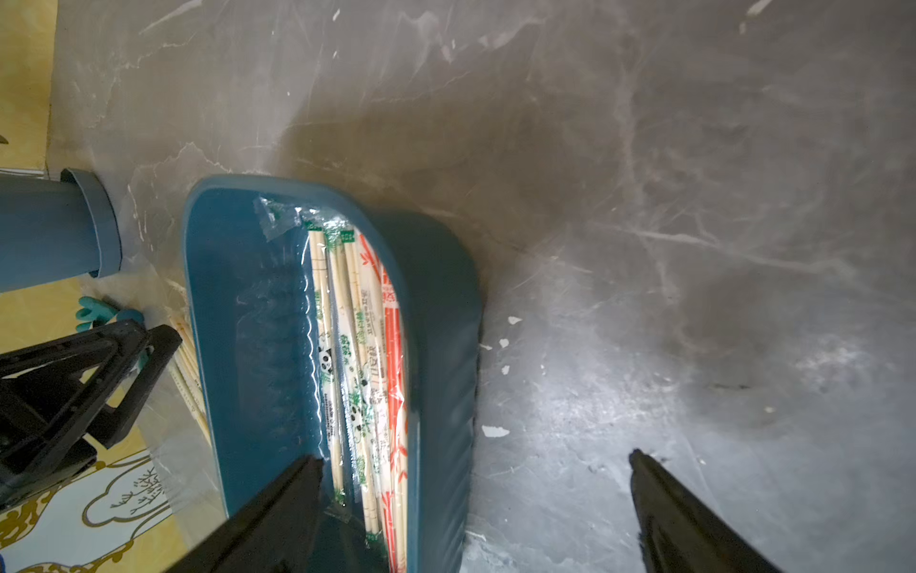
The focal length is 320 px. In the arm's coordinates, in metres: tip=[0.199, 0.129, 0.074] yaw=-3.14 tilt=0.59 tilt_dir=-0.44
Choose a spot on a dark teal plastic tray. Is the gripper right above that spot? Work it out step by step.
Dark teal plastic tray: at (253, 313)
Spot straight below the gripper: (539, 372)
Gap right in the image ≈ -0.166 m
Gap up in the image ≈ 0.012 m
Image right, in the arm's axes = (cos(yaw), sin(yaw)) = (cos(-3.14), sin(-3.14)) = (-1.000, -0.002)
Image up, in the arm's axes = (-sin(yaw), cos(yaw)) = (0.002, -1.000)
Move = gap right · image right + gap up · image up = -0.166 · (-1.000, -0.002) + 0.012 · (0.002, -1.000) = (0.166, -0.012) m
New position = tip + move = (0.199, 0.129) + (0.166, -0.012) = (0.365, 0.117) m
Length of the move = √(0.166² + (-0.012)²) = 0.166 m
Lined up (within 0.02 m)? 0.166 ≥ 0.02, so no
